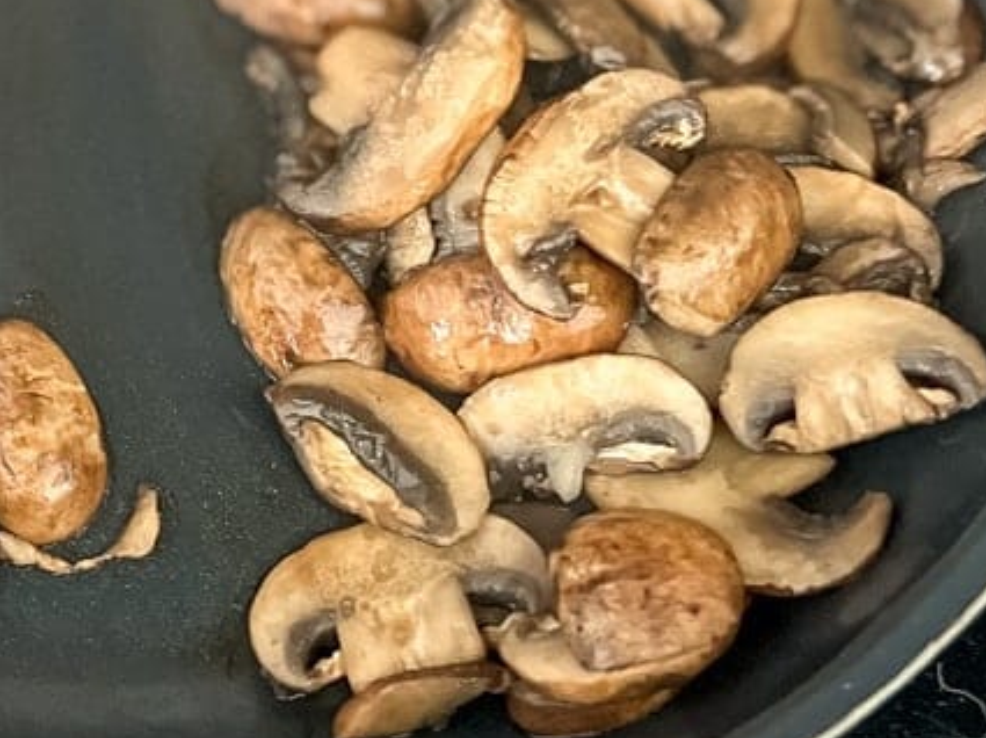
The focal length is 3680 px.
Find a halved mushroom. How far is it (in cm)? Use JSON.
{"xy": [759, 514], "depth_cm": 46.3}
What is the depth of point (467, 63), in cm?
47.8
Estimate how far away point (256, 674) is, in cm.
46.7
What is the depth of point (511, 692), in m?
0.452
